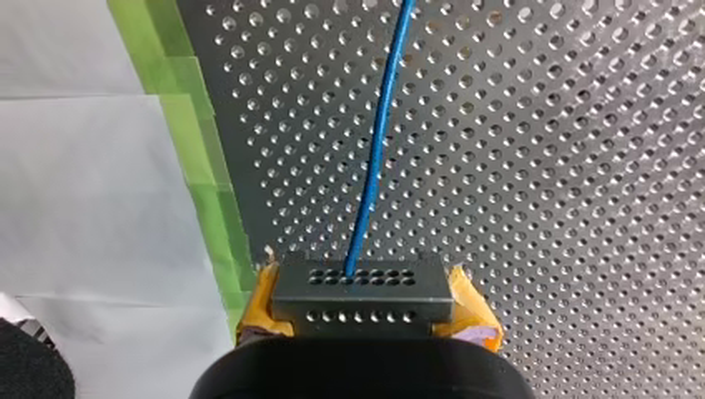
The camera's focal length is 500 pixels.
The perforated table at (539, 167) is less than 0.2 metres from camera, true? No
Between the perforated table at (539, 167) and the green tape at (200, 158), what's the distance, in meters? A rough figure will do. 0.27 metres
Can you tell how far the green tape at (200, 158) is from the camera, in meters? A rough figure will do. 0.42 metres
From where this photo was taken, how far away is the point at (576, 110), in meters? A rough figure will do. 0.36 metres
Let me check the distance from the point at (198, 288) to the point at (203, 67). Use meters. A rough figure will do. 0.24 metres
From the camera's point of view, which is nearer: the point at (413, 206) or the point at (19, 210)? The point at (413, 206)
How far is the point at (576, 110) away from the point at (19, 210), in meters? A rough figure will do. 0.51 metres
